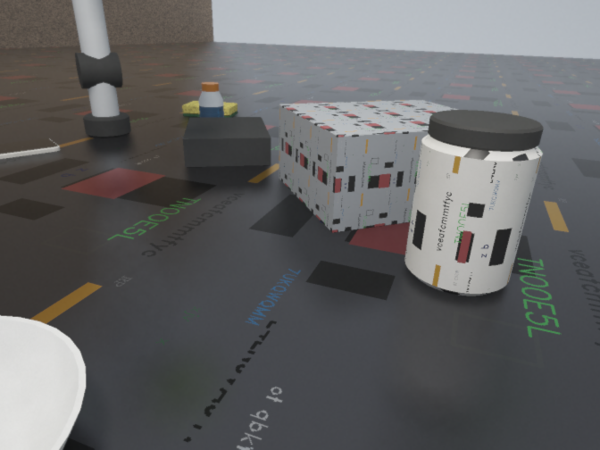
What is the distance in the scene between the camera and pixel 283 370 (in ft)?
0.864

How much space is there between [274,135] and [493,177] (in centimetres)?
58.1

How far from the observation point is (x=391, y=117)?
489 millimetres

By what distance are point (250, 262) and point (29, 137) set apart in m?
0.601

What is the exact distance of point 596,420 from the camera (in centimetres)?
23.4

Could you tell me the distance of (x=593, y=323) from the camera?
0.313 meters

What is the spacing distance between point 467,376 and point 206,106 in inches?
25.46

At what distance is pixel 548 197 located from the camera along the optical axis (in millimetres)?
552

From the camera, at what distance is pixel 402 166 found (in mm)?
437

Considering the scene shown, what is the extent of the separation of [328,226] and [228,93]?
3.258ft

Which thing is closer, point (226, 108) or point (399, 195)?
point (399, 195)

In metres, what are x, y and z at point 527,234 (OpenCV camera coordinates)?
(0.237, 0.010, 0.450)

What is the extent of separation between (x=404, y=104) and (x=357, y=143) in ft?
0.687

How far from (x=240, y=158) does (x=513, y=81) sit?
1.684 meters

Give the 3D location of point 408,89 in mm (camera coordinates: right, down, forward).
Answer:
(382, -475, 1520)

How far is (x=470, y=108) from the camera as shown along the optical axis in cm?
118.3

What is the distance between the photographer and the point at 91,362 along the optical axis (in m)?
0.266

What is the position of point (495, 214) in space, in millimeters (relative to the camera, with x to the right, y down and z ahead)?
(138, -7, 307)

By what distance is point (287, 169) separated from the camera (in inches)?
21.67
